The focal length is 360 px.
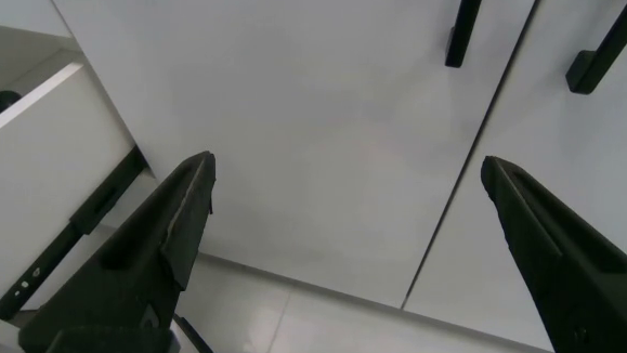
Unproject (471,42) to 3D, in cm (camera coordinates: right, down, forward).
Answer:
(10.9, -9.2, 23.9)

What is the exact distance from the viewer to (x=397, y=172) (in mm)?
368

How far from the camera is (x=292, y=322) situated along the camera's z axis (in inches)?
26.97

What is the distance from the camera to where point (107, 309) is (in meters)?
0.068

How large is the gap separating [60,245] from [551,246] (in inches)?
20.16

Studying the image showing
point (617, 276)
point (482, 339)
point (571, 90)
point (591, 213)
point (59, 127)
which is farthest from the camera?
point (482, 339)

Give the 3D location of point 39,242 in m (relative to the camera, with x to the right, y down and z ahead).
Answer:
(-0.314, 0.075, 0.416)

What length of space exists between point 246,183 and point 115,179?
17.5 centimetres

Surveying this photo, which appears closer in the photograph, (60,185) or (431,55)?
(431,55)

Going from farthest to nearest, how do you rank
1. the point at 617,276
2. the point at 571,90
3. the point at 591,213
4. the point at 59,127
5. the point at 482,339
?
the point at 482,339 > the point at 59,127 > the point at 591,213 > the point at 571,90 > the point at 617,276

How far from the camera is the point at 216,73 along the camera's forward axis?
0.338m

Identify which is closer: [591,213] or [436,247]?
[591,213]

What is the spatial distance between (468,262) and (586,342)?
376 millimetres

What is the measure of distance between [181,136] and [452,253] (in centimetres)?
35.6

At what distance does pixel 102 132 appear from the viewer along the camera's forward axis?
0.450 meters

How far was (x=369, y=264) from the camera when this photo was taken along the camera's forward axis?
51.5 centimetres

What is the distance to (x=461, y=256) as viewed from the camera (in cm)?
41.6

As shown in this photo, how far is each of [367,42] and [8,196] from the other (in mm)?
385

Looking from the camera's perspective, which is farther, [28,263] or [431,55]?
[28,263]

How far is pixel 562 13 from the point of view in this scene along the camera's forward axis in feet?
0.683

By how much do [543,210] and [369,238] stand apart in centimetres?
38.3

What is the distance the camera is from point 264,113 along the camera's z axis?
36.0 cm

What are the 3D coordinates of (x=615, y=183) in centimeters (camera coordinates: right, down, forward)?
(24.1, 0.6, 27.3)
